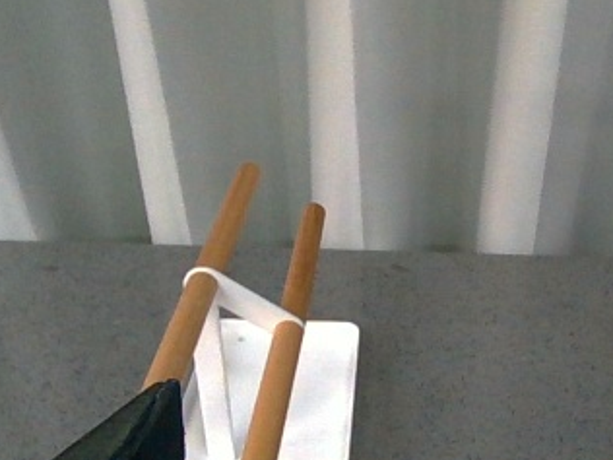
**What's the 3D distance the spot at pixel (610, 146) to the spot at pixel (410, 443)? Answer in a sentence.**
The segment joining the spot at pixel (610, 146) and the spot at pixel (410, 443) has a length of 319 millimeters.

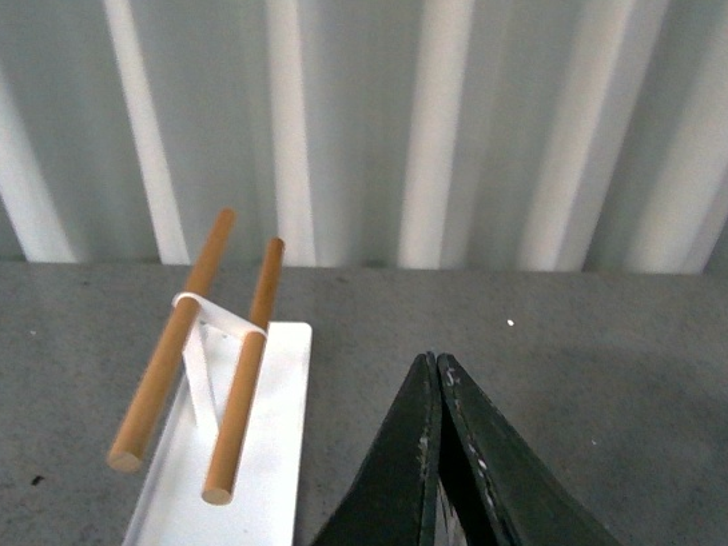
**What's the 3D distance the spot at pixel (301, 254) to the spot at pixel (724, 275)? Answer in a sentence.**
The segment joining the spot at pixel (301, 254) and the spot at pixel (724, 275) has a length of 539 millimeters.

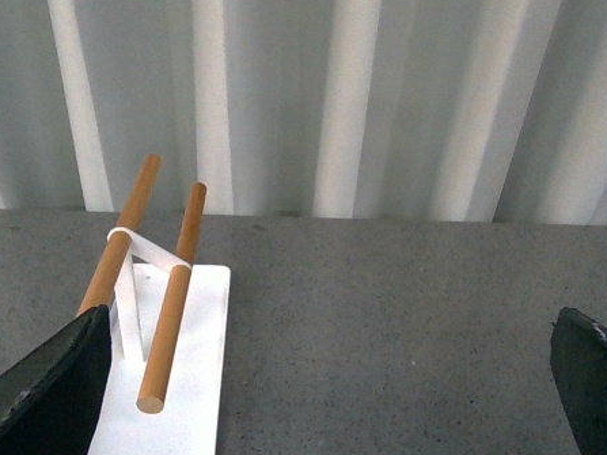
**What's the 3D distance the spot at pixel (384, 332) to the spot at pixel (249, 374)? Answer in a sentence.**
The segment joining the spot at pixel (384, 332) and the spot at pixel (249, 374) has a length of 137 millimeters.

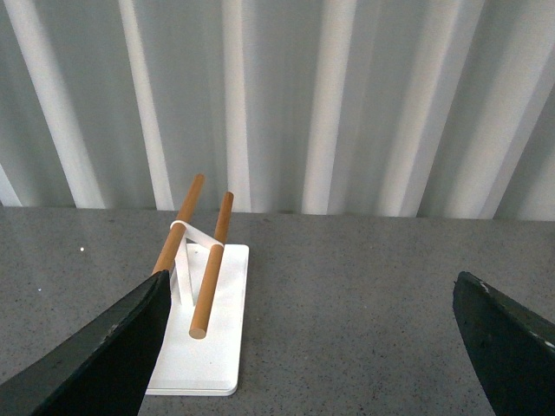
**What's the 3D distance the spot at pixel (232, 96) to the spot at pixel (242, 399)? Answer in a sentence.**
The segment joining the spot at pixel (232, 96) and the spot at pixel (242, 399) has a length of 435 millimeters.

